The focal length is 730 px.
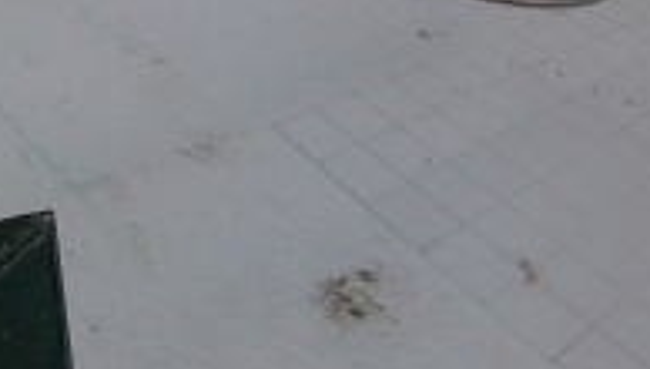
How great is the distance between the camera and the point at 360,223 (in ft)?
0.724

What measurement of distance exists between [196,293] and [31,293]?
0.364ft

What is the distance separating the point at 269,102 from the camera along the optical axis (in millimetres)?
263

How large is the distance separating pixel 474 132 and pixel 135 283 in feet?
0.450

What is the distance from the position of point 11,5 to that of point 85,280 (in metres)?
0.153

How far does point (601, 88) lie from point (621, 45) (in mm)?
48

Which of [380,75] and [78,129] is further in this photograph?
[380,75]

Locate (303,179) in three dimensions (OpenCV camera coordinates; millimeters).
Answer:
(-7, -1, 232)

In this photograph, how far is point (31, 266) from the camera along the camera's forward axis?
0.261 feet

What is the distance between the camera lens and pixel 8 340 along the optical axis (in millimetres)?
76

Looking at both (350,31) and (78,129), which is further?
(350,31)

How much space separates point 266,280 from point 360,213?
0.042m

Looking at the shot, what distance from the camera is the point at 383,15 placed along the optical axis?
1.076 ft

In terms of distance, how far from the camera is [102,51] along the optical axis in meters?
0.272

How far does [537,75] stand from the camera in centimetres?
30.8

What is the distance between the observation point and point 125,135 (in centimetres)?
23.6

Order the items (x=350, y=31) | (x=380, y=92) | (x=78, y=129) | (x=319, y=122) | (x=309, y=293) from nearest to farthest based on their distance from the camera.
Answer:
1. (x=309, y=293)
2. (x=78, y=129)
3. (x=319, y=122)
4. (x=380, y=92)
5. (x=350, y=31)

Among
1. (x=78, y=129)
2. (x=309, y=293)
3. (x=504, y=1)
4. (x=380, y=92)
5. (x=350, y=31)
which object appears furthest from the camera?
(x=504, y=1)

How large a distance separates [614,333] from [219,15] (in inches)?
7.77

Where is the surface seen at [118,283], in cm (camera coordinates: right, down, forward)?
(-5.4, 2.6, 18.8)

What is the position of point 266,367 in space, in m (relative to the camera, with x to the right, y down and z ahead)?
(-0.014, 0.044, 0.175)

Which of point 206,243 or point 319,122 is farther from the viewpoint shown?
point 319,122

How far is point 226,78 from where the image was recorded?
27.0cm
